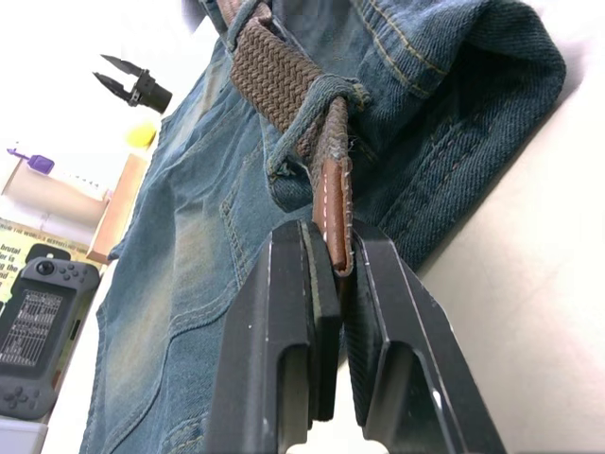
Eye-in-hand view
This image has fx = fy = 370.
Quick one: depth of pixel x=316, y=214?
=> 8.7 centimetres
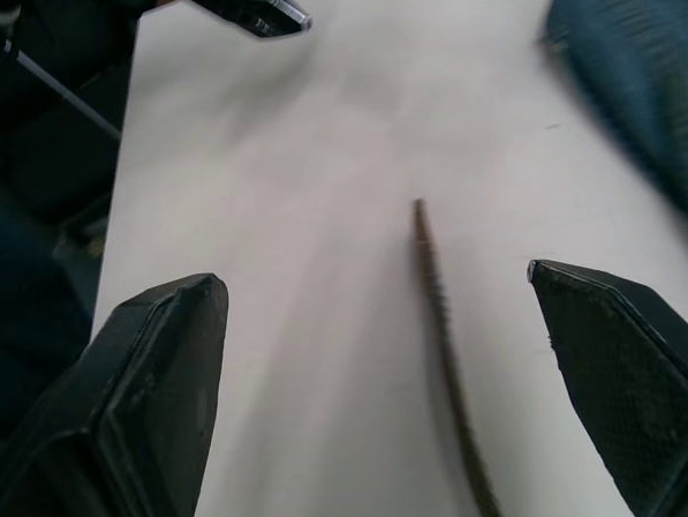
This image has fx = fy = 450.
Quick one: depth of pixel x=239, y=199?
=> 26.3 centimetres
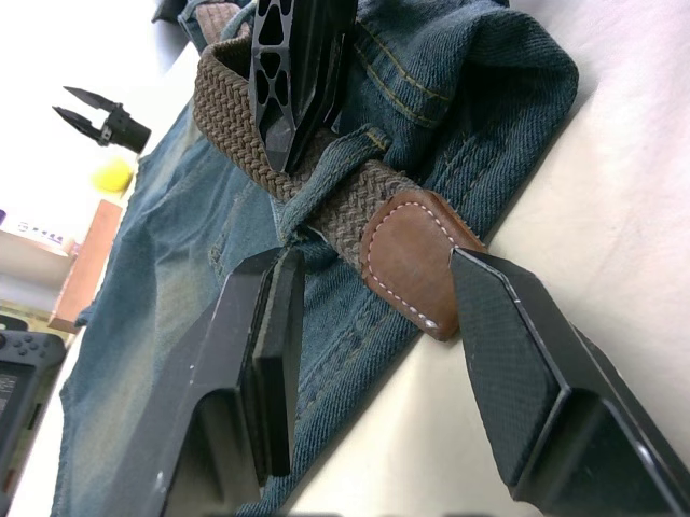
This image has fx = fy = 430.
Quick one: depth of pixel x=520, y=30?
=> 10.8 centimetres
